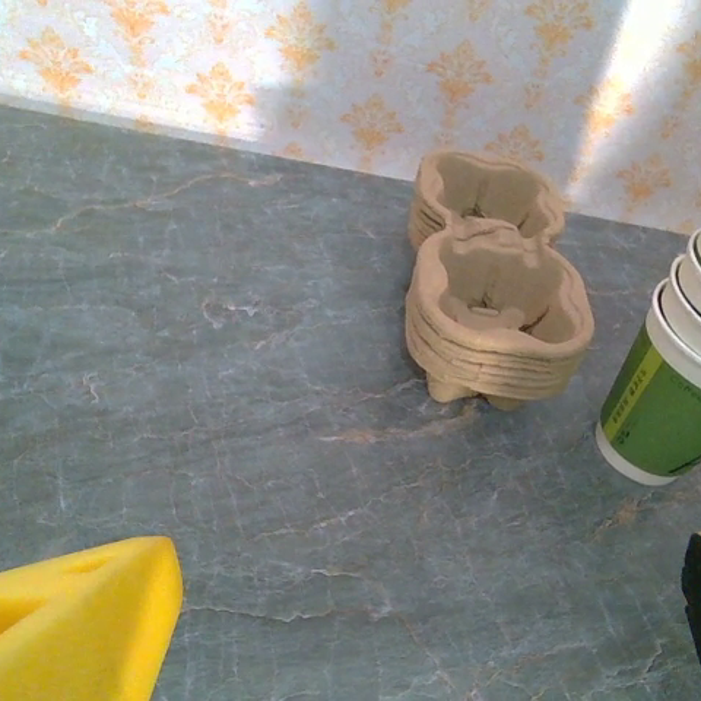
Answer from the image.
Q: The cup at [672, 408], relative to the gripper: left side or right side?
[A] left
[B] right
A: B
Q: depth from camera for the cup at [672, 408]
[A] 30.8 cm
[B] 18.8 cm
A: A
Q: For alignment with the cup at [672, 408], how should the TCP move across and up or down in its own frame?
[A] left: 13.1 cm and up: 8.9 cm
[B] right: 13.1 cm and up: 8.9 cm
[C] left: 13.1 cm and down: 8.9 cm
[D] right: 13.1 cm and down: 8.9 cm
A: D
